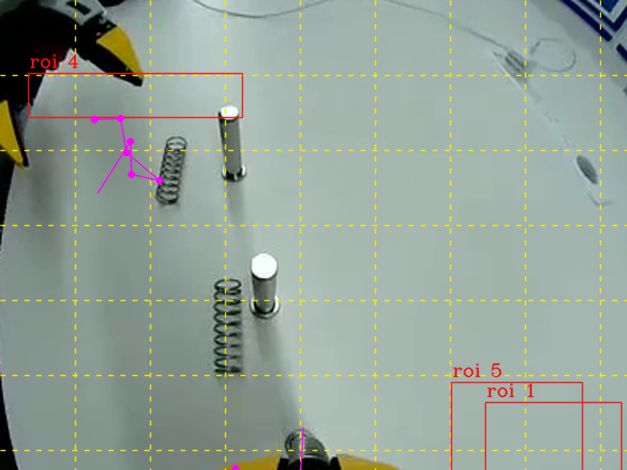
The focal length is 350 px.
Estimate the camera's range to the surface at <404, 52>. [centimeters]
34.9 centimetres
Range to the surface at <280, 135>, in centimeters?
25.7 centimetres
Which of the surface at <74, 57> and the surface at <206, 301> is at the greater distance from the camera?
The surface at <74, 57>
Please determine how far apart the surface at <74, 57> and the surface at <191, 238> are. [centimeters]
32.9 centimetres
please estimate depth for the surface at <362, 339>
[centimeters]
19.0 centimetres
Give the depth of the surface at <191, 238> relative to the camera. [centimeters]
20.8 centimetres
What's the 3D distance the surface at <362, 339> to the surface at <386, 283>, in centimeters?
3.9 centimetres
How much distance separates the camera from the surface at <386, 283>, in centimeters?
20.9 centimetres
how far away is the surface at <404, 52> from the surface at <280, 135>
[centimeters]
20.9 centimetres
